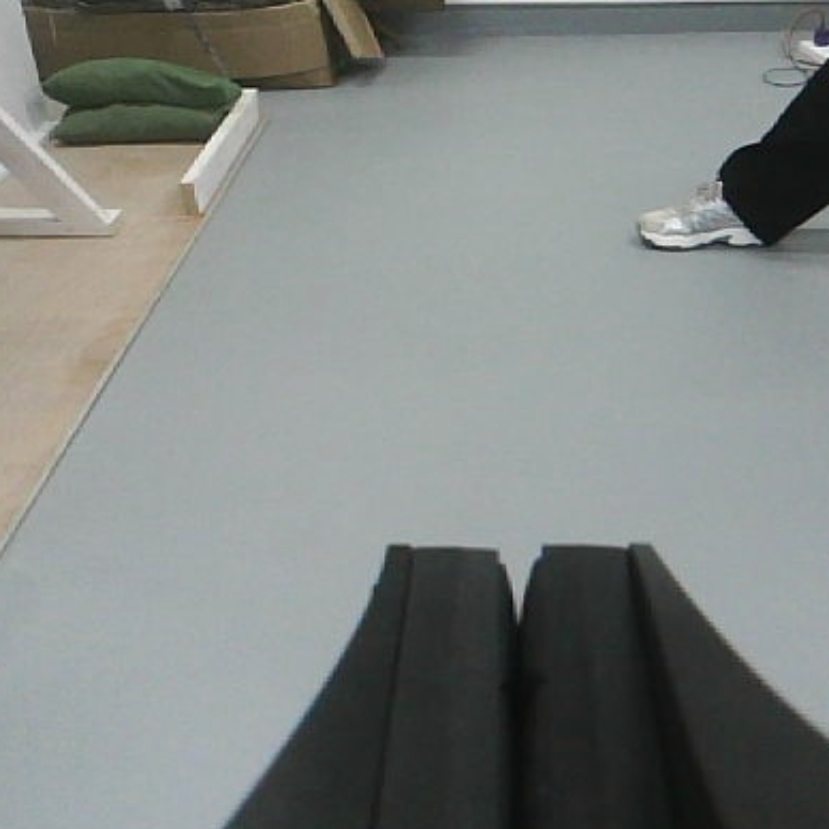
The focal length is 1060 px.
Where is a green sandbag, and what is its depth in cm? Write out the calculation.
Location: (99, 82)
Endpoints: (45, 81), (236, 84)
Size in the image = sqrt((236 - 45)**2 + (84 - 81)**2) = 191 px
Real size ~ 46.8 cm
Distance from the camera = focal length * real size / size in the image = 1060 * 46.8 / 191 = 259.7 cm
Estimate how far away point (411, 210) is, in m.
2.423
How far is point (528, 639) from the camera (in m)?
0.116
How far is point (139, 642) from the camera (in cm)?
131.6
